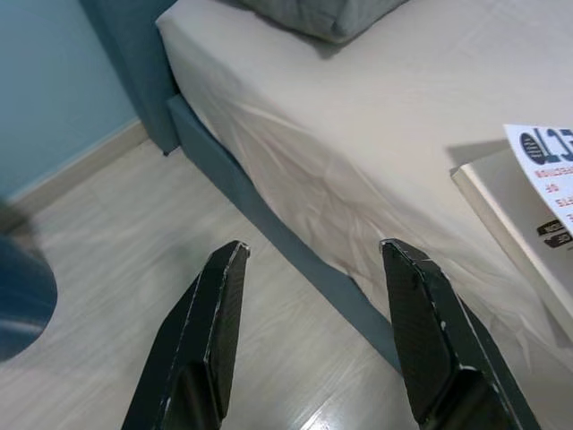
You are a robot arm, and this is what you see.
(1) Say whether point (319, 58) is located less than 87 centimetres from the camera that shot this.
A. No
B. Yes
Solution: B. Yes
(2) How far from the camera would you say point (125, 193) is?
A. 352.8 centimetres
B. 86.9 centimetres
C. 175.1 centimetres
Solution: B. 86.9 centimetres
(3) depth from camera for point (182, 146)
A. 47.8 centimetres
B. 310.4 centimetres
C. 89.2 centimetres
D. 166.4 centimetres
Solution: C. 89.2 centimetres
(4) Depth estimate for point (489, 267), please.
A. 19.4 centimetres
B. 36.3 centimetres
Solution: B. 36.3 centimetres
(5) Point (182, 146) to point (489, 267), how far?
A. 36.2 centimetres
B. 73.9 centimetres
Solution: B. 73.9 centimetres
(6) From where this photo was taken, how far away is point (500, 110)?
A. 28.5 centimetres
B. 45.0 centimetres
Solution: B. 45.0 centimetres
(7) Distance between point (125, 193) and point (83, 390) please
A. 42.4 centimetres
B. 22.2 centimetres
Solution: A. 42.4 centimetres
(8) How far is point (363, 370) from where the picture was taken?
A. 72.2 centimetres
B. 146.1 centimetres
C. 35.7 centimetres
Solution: A. 72.2 centimetres
